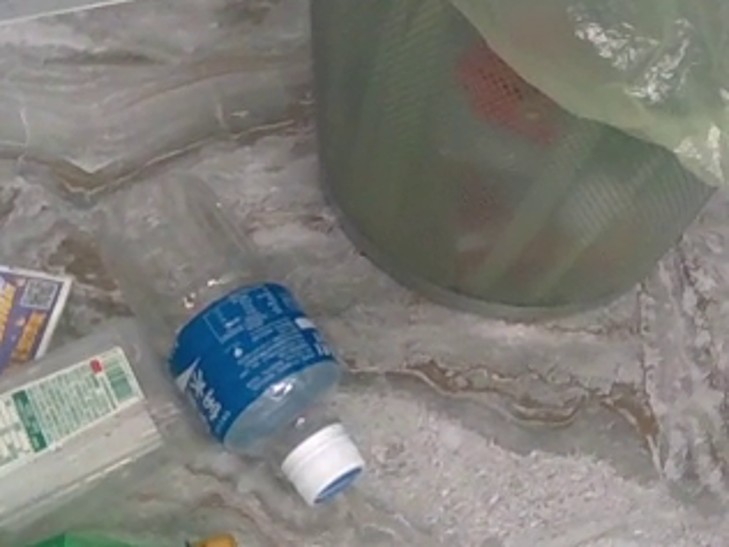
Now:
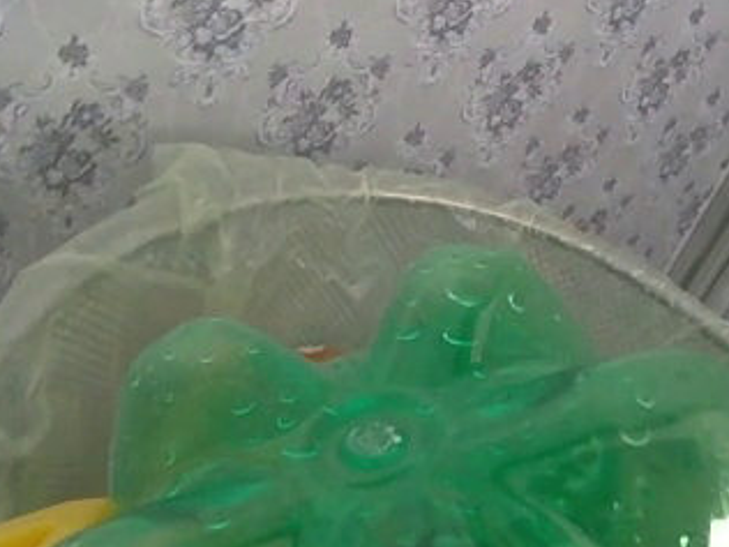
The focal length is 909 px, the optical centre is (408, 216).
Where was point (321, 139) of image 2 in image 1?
out of view
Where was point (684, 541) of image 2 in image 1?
moved
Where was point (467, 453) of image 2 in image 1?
out of view
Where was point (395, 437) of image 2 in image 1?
out of view
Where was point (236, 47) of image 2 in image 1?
out of view
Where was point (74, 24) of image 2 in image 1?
out of view
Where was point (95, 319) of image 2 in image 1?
out of view
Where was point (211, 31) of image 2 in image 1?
out of view
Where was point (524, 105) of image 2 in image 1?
out of view
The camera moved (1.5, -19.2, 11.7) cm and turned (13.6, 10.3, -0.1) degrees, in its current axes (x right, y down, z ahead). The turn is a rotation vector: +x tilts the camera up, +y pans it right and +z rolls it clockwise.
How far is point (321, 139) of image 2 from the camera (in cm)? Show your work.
Same point in image 1: out of view, so can't triangulate
Estimated depth ≈ 44.4 cm
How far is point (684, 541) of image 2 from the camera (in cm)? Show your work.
Same point in image 1: it moved, so can't triangulate
Estimated depth ≈ 6.5 cm
